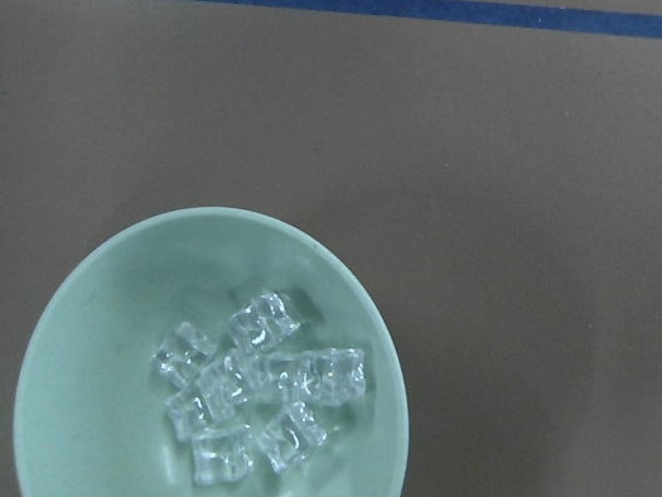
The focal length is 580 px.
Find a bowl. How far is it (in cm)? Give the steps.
Position in the image: (96, 449)
Edges: (24, 360), (397, 360)
Apparent size = 397 - 24 = 373 px
True size ≈ 13.0 cm
Depth = focal length * true size / apparent size = 580 * 13.0 / 373 = 20.2 cm
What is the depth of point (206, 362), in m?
0.233
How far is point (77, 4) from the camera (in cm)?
28.7
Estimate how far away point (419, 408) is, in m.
0.228
